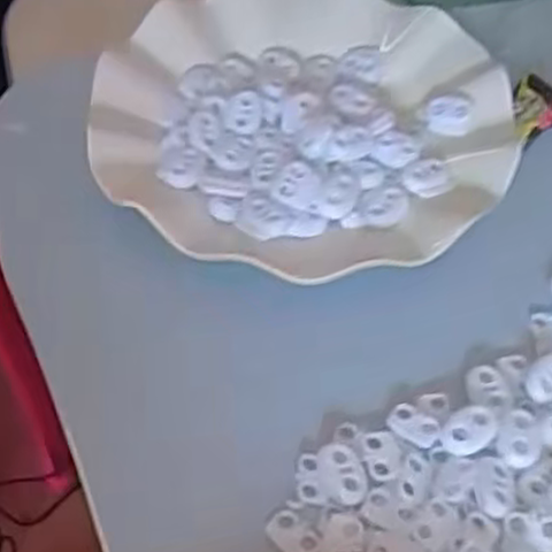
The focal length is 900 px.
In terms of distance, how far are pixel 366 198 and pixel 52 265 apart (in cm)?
18.0

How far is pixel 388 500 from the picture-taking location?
1.006ft

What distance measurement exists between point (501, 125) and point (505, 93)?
0.016m

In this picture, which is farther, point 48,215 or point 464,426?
point 48,215

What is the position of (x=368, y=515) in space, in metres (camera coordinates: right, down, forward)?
(0.031, 0.081, 0.304)

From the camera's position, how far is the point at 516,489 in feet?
1.017

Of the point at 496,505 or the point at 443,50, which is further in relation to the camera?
the point at 443,50

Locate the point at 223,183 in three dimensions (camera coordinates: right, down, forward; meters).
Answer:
(-0.022, -0.038, 0.375)

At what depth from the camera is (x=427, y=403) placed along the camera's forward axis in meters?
0.332

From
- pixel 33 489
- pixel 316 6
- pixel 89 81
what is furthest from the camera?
pixel 33 489

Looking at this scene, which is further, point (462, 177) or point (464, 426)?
point (462, 177)

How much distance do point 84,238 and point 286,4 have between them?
0.158 m

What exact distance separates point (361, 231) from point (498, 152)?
76mm

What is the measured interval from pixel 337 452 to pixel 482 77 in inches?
7.78

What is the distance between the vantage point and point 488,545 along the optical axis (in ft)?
0.974

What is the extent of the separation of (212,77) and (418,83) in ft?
0.317

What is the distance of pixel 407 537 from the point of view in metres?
0.297

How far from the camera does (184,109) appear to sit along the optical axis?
40.3 centimetres

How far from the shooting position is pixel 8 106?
17.00 inches

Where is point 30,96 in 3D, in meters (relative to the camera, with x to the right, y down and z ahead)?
(-0.117, -0.086, 0.425)

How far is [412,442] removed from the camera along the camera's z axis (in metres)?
0.320

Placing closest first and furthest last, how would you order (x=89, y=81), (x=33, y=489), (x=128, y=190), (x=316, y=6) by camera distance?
(x=128, y=190)
(x=89, y=81)
(x=316, y=6)
(x=33, y=489)

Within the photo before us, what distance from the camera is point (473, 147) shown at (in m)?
0.401
